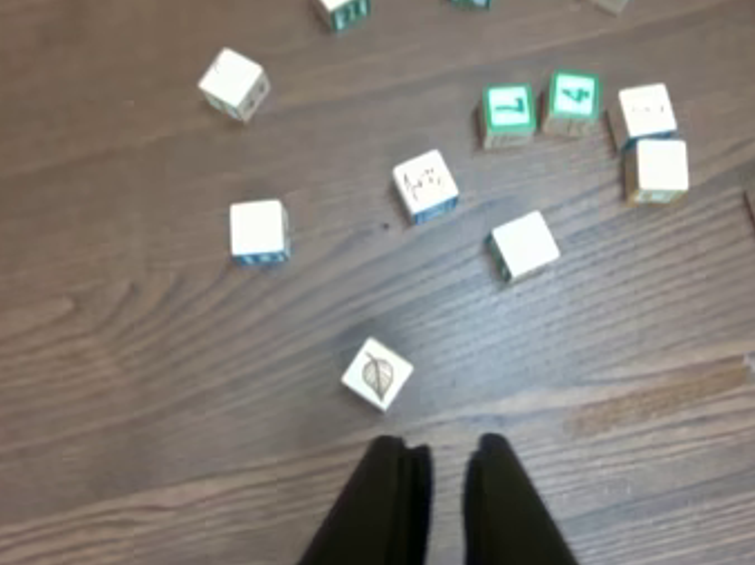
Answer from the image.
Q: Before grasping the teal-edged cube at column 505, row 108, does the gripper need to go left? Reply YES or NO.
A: NO
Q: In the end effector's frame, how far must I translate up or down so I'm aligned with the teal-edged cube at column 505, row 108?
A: down by 6.3 centimetres
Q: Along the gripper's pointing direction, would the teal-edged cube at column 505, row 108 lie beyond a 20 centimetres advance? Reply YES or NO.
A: YES
